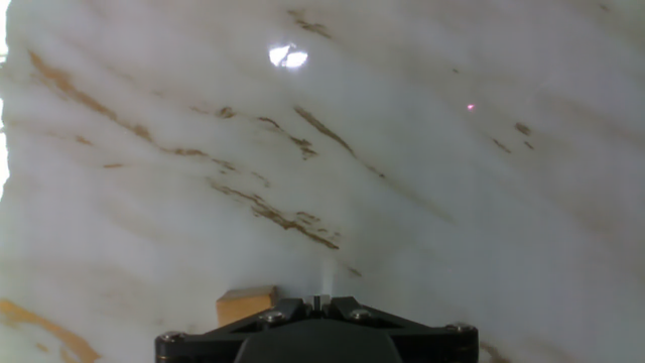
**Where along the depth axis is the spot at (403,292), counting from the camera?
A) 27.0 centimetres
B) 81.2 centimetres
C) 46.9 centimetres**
A)

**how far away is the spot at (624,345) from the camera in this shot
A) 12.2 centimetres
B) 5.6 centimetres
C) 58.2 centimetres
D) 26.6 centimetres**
D)

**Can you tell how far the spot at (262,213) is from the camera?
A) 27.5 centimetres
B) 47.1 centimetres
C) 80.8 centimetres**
A)

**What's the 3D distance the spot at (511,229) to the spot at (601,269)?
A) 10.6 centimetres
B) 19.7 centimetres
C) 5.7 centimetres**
C)

